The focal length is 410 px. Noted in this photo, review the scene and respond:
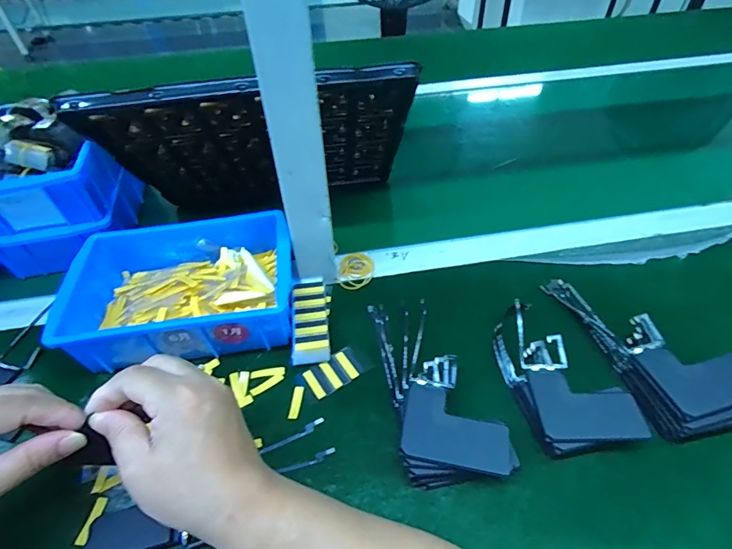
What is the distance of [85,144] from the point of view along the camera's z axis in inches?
16.28

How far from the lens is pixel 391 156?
1.675 feet

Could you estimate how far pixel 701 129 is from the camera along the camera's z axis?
4.111 ft

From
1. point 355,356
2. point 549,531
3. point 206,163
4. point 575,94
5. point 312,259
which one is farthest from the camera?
point 575,94

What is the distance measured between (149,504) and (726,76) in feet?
5.266

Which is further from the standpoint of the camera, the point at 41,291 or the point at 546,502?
the point at 41,291

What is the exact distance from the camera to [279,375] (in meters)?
0.367

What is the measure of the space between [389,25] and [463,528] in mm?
1260

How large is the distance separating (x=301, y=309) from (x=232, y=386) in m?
0.096

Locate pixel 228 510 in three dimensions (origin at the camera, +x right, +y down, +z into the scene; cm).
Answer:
(-7.2, 12.4, 21.4)

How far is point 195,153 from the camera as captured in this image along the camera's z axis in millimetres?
436

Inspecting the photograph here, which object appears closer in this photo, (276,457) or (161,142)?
(276,457)

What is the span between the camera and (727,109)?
4.006 feet

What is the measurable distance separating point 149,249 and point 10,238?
0.454 ft

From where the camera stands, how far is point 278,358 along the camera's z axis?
377 mm

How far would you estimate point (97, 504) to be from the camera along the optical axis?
0.296m

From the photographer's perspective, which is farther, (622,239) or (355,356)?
(622,239)

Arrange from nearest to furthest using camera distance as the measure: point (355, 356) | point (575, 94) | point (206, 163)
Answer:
1. point (355, 356)
2. point (206, 163)
3. point (575, 94)

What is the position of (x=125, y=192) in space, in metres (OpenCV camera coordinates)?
(-0.296, -0.101, 0.501)

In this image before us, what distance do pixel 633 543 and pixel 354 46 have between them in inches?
48.71

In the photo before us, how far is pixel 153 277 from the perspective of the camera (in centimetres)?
42.3

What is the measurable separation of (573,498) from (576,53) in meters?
1.339

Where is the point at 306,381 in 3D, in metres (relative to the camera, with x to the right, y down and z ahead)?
(-0.052, 0.095, 0.362)
